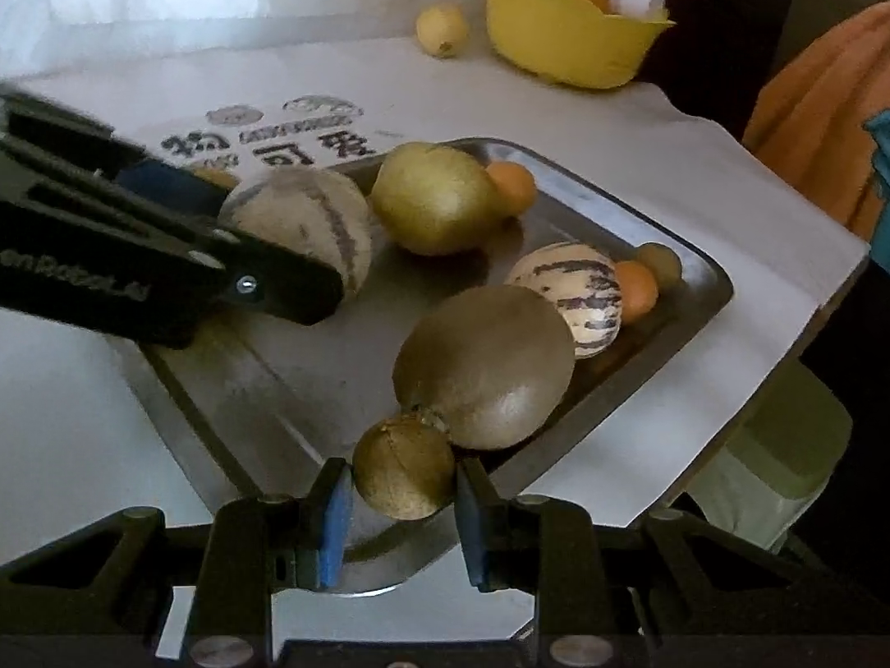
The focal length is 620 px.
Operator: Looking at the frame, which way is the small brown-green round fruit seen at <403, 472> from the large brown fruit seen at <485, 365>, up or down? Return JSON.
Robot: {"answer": "down"}
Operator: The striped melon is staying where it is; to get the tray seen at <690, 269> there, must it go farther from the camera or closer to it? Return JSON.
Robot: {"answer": "closer"}
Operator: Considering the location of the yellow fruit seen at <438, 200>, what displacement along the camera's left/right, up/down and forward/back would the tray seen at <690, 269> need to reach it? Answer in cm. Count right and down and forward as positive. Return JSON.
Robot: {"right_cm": -15.0, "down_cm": -2.5, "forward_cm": -4.8}
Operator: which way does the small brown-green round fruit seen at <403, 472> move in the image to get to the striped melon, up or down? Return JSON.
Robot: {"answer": "up"}
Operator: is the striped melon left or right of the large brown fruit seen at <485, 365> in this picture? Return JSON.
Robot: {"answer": "left"}
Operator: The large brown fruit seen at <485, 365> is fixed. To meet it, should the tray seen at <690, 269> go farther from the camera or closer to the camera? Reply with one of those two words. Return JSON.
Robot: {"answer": "closer"}
